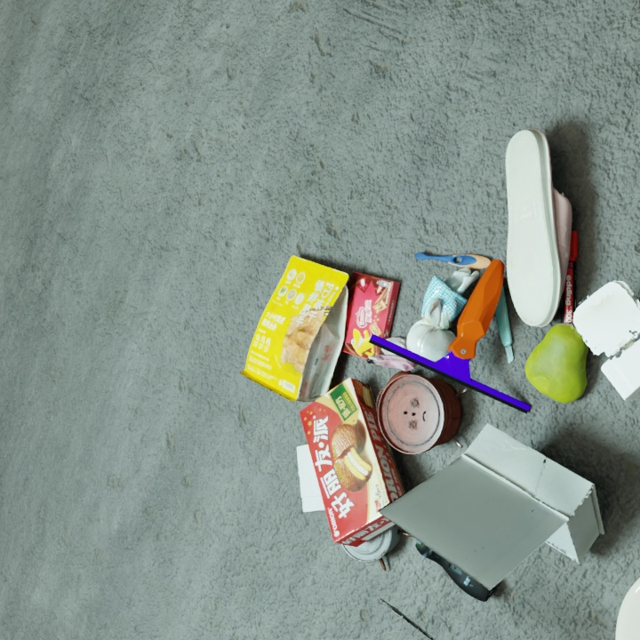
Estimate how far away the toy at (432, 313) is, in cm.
122.7
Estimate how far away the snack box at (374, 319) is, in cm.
132.7
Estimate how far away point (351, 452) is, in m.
1.24
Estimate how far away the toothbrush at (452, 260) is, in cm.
124.8
